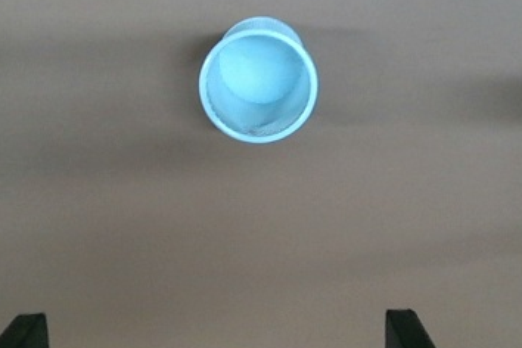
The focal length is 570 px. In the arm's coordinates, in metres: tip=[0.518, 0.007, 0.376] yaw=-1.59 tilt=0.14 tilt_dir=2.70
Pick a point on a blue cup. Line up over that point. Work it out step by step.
Blue cup: at (257, 74)
Going straight down, the gripper lands at: (263, 78)
Offset right in the image ≈ -0.005 m
Offset up in the image ≈ 0.004 m
Image right, in the arm's axes = (cos(yaw), sin(yaw)) = (cos(-1.59), sin(-1.59)) = (-0.019, -1.000)
Image up, in the arm's axes = (-sin(yaw), cos(yaw)) = (1.000, -0.019)
Move = offset right · image right + offset up · image up = -0.005 · (-0.019, -1.000) + 0.004 · (1.000, -0.019) = (0.004, 0.005) m
Goal = tip + move = (0.518, 0.007) + (0.004, 0.005) = (0.522, 0.012) m
Length of the move = √(0.004² + 0.005²) = 0.006 m
Lined up before moving (within 0.02 m)? 0.006 < 0.02, so yes
